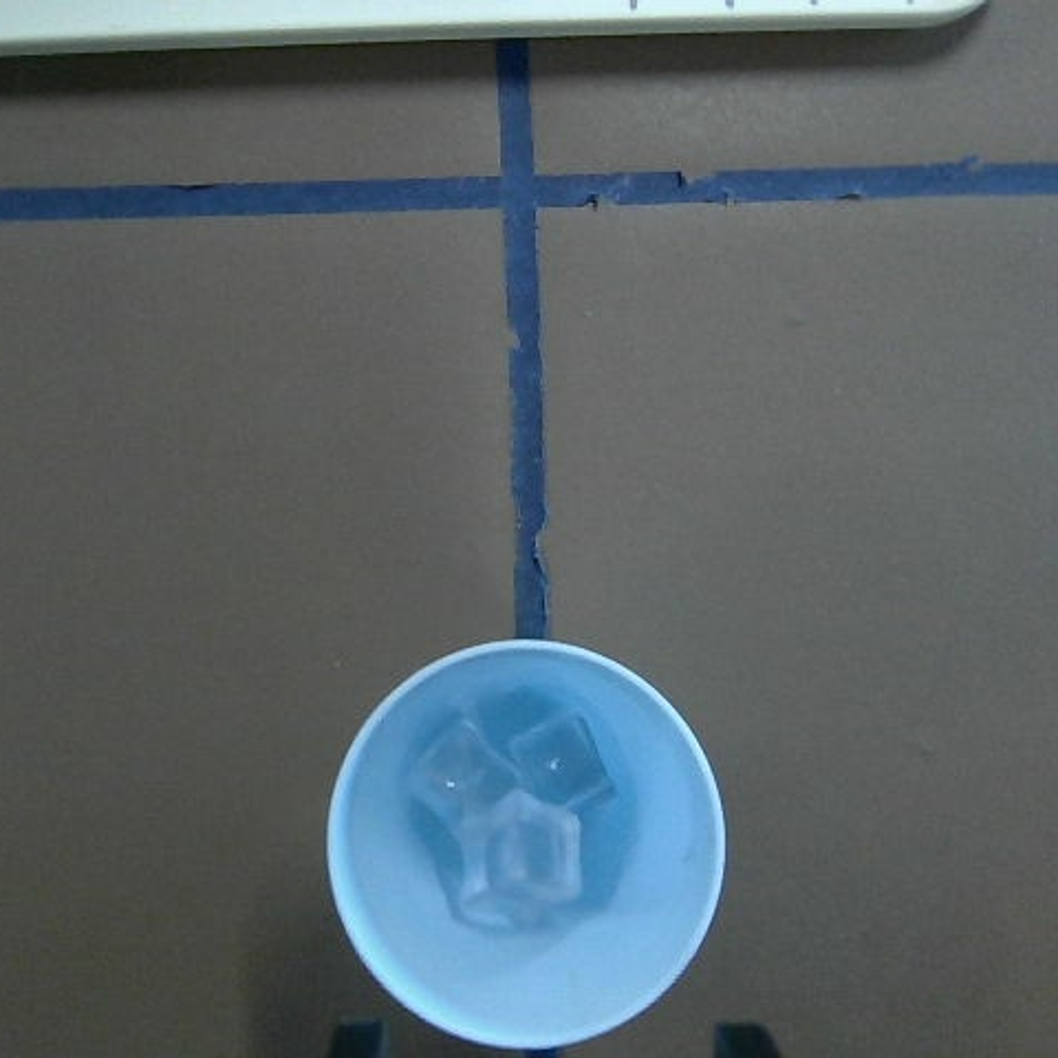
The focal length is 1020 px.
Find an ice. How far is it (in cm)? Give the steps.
Pixel: (556, 754)
Opposite edges: (540, 723), (578, 810)
Apparent span = √((578 - 540)² + (810 - 723)²) = 95 px
Actual span ≈ 2.5 cm
Distance from the camera = focal length · actual span / apparent span = 1020 · 2.5 / 95 = 26.8 cm
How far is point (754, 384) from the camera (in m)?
0.294
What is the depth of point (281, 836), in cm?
27.8
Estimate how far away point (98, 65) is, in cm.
30.4
